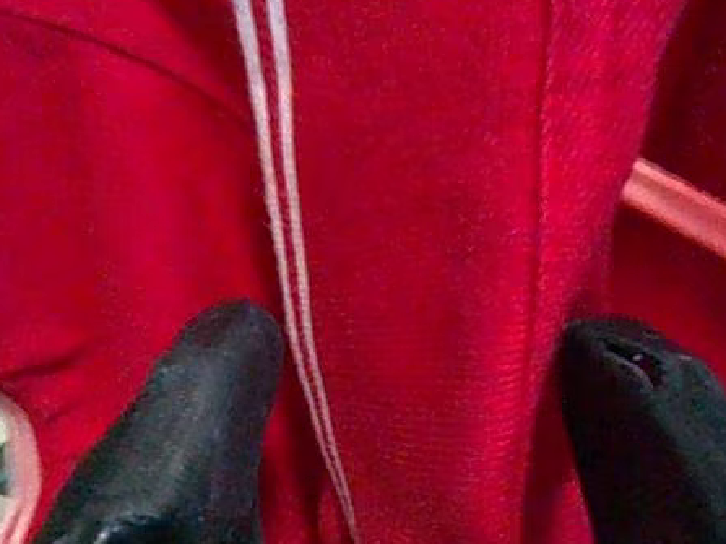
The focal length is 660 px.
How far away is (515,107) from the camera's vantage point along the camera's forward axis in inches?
2.92

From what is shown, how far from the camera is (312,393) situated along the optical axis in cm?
10.1

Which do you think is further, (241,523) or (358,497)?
(358,497)

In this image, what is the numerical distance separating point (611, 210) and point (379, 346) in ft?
0.116

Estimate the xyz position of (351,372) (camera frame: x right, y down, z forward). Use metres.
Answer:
(-0.002, 0.015, 0.093)

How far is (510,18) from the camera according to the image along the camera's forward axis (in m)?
0.072

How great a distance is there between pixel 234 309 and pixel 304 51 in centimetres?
4.0

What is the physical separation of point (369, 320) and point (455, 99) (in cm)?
3.1

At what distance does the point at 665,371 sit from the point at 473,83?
40mm

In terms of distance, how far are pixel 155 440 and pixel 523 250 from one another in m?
0.047

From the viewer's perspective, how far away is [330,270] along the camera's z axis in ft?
0.299

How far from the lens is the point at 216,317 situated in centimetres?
9.6

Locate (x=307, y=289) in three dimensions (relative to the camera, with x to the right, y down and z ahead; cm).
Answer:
(-0.8, 0.3, 9.4)

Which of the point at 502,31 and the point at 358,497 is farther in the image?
the point at 358,497

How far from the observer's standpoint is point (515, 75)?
0.073 meters

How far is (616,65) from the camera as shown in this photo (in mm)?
75

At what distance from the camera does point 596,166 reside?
78 mm

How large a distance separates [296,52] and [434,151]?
2.2cm

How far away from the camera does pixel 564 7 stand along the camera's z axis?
0.071 meters

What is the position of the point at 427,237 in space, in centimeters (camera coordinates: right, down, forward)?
(0.8, -0.4, 8.1)
